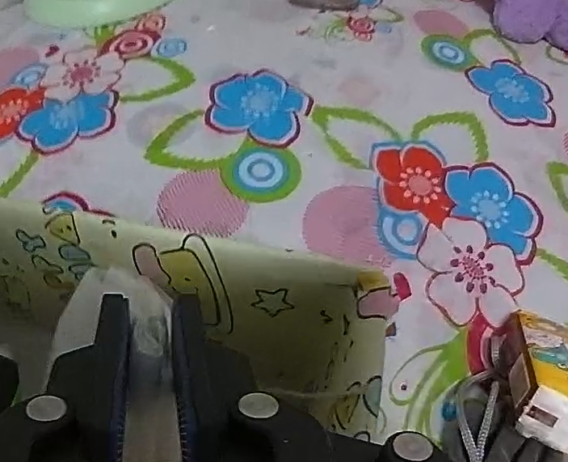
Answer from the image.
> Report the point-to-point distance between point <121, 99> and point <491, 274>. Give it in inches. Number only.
10.9
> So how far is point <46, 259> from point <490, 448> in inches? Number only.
7.6
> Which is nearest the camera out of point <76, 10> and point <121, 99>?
point <121, 99>
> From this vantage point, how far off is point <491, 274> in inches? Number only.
10.6
